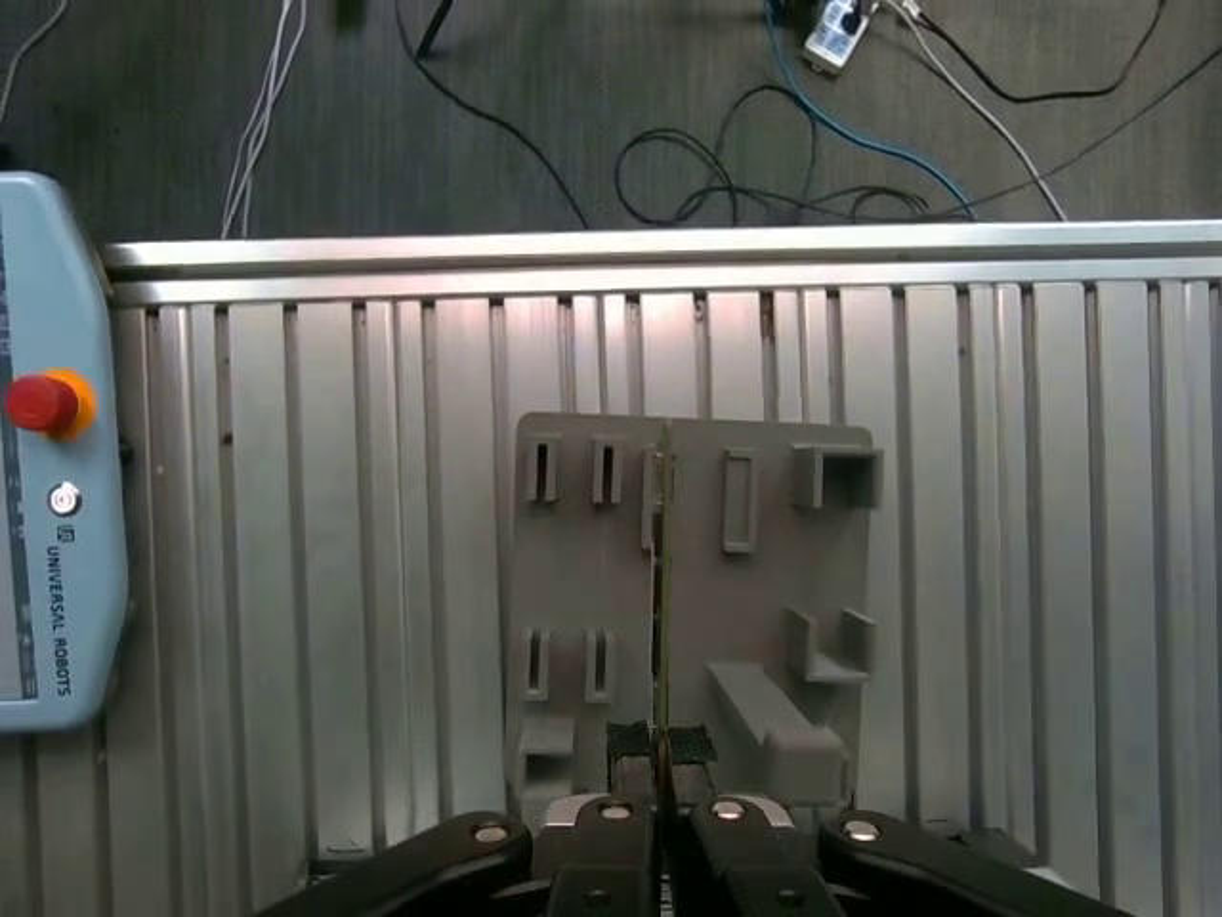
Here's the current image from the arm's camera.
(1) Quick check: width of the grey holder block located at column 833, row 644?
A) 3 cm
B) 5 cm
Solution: B
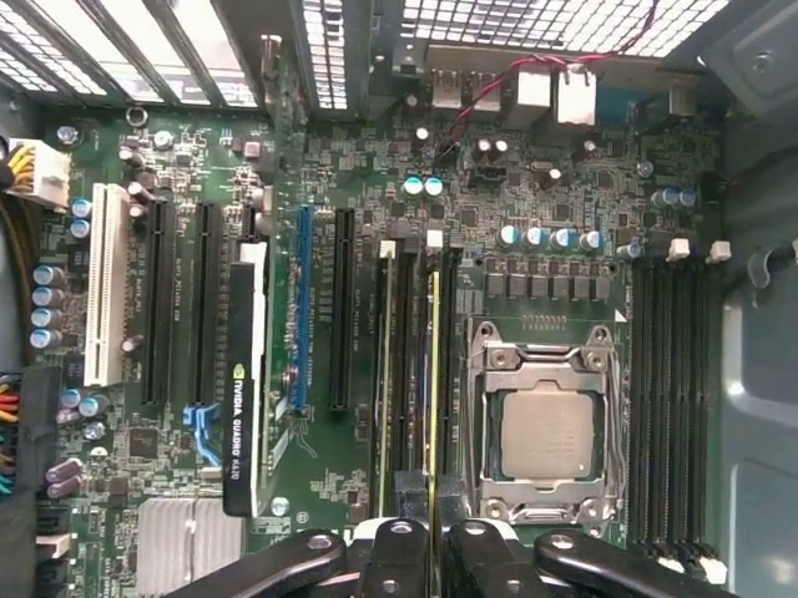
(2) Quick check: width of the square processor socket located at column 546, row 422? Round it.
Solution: 4 cm
